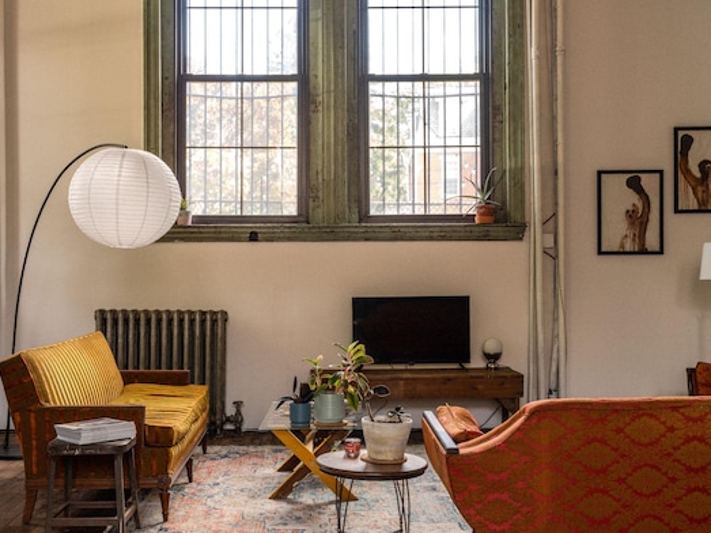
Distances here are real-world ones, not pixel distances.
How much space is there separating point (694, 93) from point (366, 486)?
427 cm

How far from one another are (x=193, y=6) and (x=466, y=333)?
3578mm

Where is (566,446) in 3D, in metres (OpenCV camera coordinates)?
(0.82, 0.70, 3.20)

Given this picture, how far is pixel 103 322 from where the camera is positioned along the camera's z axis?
6416mm

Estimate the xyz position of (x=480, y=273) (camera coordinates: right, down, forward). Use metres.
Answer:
(1.03, 0.06, 6.73)

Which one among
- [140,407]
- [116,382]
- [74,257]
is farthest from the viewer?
[74,257]

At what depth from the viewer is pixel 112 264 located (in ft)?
21.6

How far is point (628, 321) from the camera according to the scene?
6726 millimetres

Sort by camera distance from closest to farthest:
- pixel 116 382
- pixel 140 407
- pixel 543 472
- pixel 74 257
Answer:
pixel 543 472 → pixel 140 407 → pixel 116 382 → pixel 74 257

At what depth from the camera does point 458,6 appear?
6915 millimetres

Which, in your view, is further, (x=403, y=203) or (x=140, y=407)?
(x=403, y=203)

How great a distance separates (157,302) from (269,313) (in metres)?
0.93

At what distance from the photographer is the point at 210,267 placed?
662 centimetres

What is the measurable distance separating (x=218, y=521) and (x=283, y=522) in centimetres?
35

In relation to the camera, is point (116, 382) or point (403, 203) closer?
point (116, 382)

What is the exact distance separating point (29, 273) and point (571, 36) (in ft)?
15.9

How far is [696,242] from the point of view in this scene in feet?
22.0

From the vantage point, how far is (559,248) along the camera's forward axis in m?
6.65

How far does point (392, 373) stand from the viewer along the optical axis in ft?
20.6

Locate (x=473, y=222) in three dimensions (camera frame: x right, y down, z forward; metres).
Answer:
(0.99, -0.37, 6.82)

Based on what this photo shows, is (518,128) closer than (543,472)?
No

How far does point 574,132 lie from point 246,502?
4.05 m

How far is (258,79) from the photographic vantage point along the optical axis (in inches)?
268
